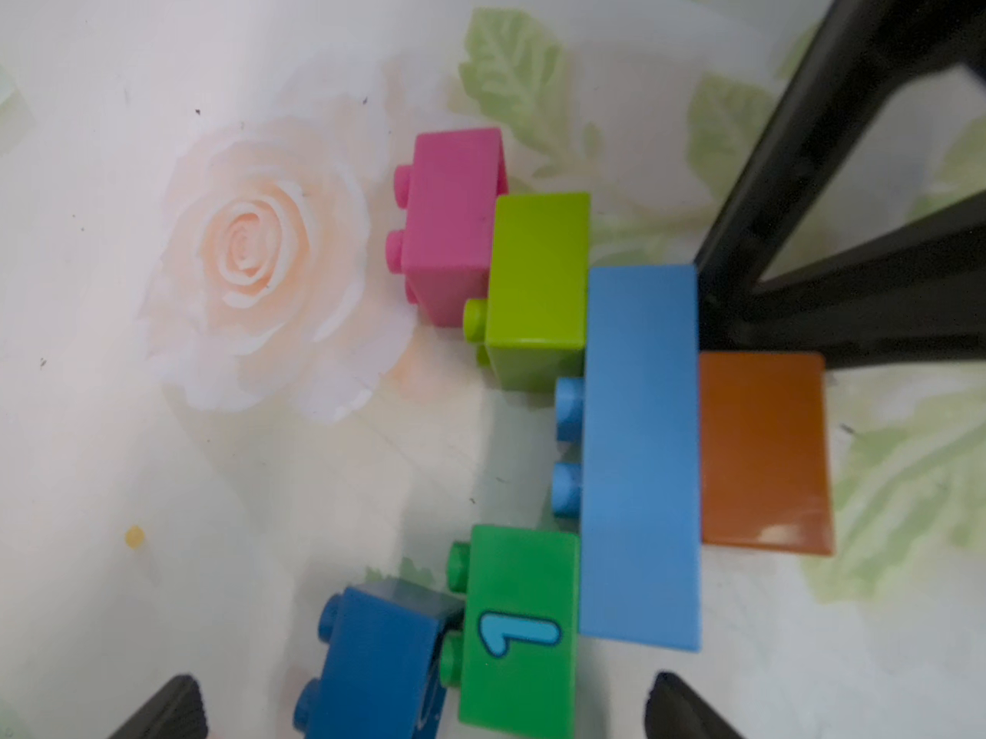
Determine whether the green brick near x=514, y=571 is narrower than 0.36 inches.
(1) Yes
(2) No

2

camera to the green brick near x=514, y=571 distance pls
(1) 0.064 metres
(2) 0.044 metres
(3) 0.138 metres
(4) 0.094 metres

4

